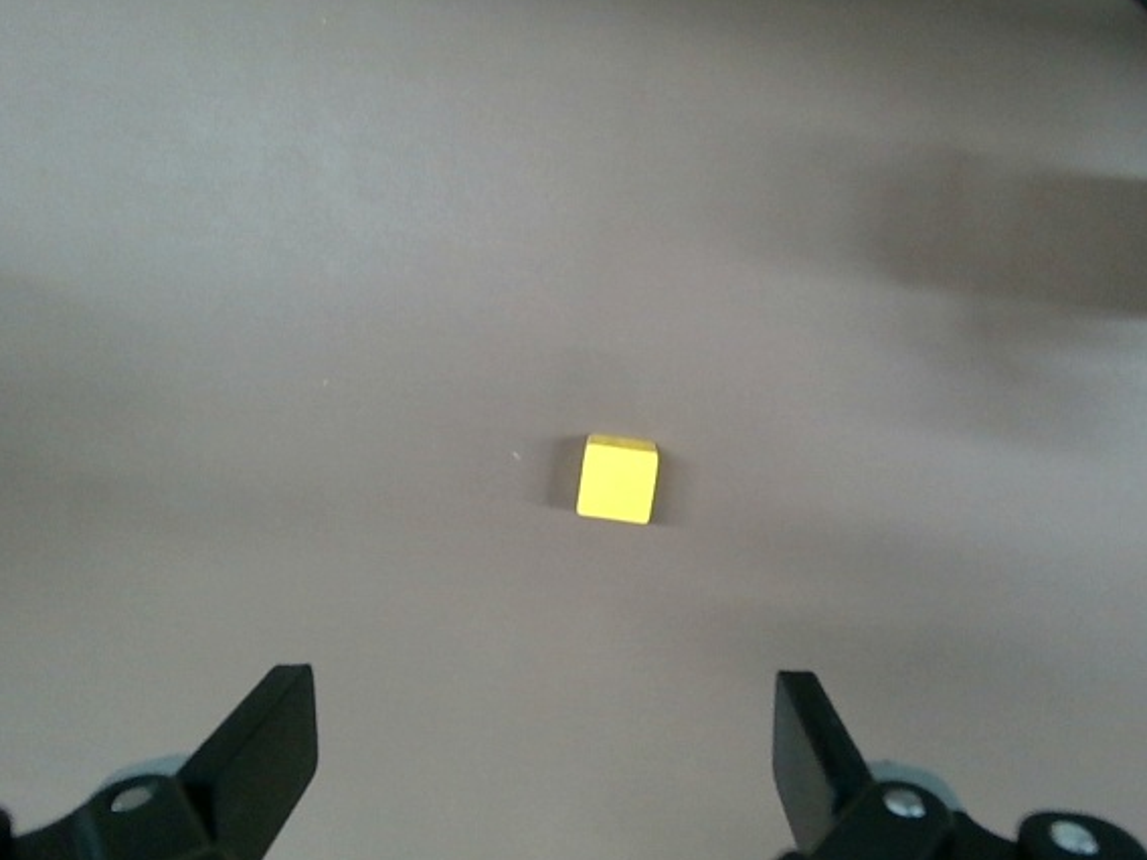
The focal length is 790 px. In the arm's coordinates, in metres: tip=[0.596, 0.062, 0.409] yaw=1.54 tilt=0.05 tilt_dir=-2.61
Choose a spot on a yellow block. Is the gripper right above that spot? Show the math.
Yellow block: pixel (620, 468)
Spot straight below the gripper: (596, 452)
Gap right in the image: about 0.016 m
Gap up in the image: about -0.011 m
Image right, in the arm's axes = (cos(yaw), sin(yaw)) = (cos(1.54), sin(1.54)) = (0.031, 1.000)
Image up, in the arm's axes = (-sin(yaw), cos(yaw)) = (-1.000, 0.031)
Move = gap right * image right + gap up * image up = 0.016 * (0.031, 1.000) + (-0.011) * (-1.000, 0.031) = (0.011, 0.016) m
New position = tip + move = (0.596, 0.062) + (0.011, 0.016) = (0.607, 0.078) m
Distance to move = sqrt(0.011^2 + 0.016^2) = 0.019 m
Lined up (within 0.02 m)? 0.019 < 0.02, so yes
